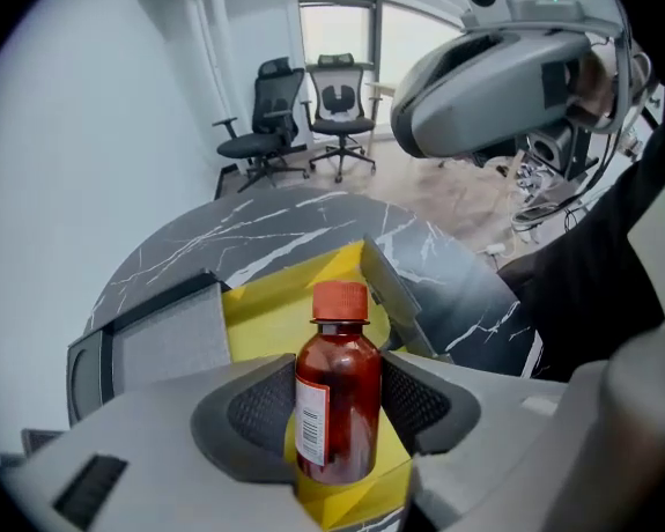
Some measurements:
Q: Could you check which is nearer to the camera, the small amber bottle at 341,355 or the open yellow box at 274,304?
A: small amber bottle
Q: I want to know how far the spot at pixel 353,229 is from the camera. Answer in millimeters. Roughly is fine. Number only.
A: 224
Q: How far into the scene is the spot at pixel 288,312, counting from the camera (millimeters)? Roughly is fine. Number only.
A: 166
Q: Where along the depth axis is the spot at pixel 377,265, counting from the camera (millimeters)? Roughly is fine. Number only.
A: 149
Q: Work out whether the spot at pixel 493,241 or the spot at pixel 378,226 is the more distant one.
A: spot at pixel 493,241
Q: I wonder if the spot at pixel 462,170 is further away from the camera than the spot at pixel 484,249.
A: yes
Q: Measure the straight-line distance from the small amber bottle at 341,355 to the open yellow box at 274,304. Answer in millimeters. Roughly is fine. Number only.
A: 112
